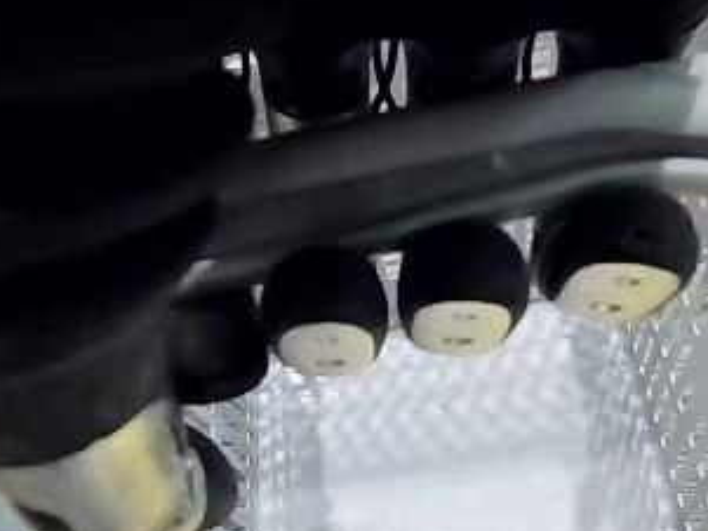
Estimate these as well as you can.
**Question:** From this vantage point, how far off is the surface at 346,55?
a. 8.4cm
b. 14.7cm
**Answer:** a. 8.4cm

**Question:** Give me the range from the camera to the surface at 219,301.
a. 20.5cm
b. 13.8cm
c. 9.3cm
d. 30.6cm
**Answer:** c. 9.3cm

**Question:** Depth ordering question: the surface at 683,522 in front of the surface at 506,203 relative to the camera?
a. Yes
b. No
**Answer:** b. No

